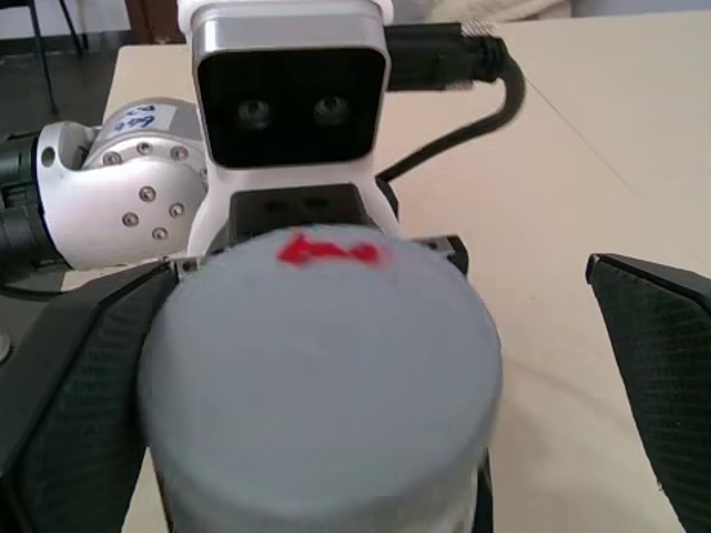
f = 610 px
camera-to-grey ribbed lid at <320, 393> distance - 3in
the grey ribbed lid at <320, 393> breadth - 2in
